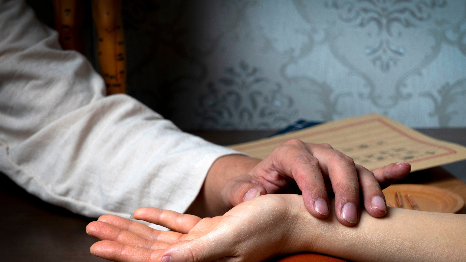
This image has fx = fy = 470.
I want to know how far the beige paper chart at (370,142) is from the wooden dish at (424,198).
1: 12.7 inches
2: 6.2 inches
3: 1.5 inches
4: 3.0 inches
2
Depth-wise, the wooden dish or the beige paper chart: which comes first?
1: the beige paper chart
2: the wooden dish
2
